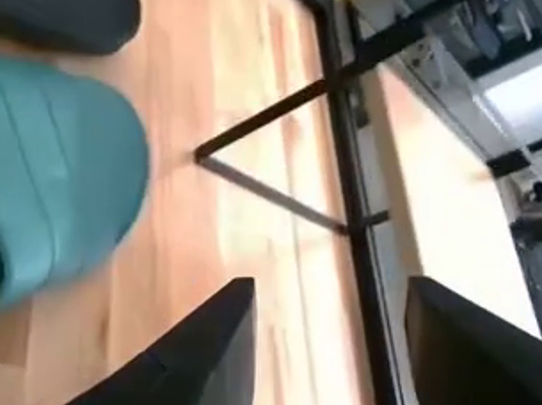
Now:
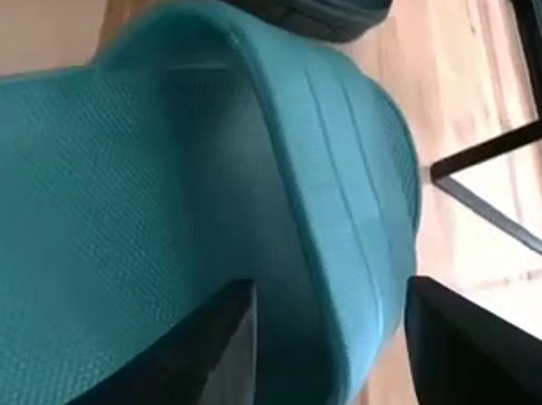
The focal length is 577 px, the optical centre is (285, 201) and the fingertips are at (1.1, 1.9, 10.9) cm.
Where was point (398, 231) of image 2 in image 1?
[105, 192]
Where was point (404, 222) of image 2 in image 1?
[122, 188]
